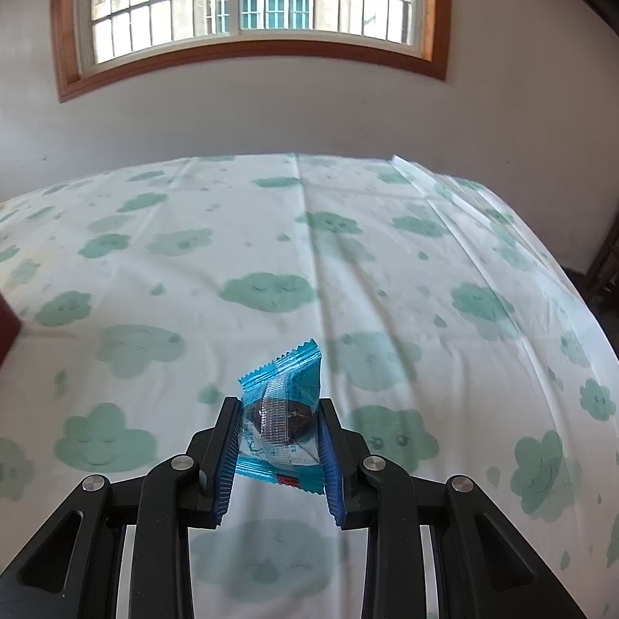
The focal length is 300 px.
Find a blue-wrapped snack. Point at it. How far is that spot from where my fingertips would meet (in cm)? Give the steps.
Where the fingertips would meet: pixel (278, 411), depth: about 12.9 cm
Blue-wrapped snack: pixel (279, 436), depth: about 9.8 cm
Forward = object depth - fingertip depth = 9.8 - 12.9 = -3.1 cm
Right of the fingertips: about 0.0 cm
Down from the fingertips: about 0.0 cm
Total distance = sqrt(forward^2 + right^2 + down^2) = sqrt((-3.1)^2 + 0.0^2 + 0.0^2) = 3.1 cm
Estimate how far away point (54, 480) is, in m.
0.12
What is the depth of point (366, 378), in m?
0.17
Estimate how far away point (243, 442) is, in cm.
10.6
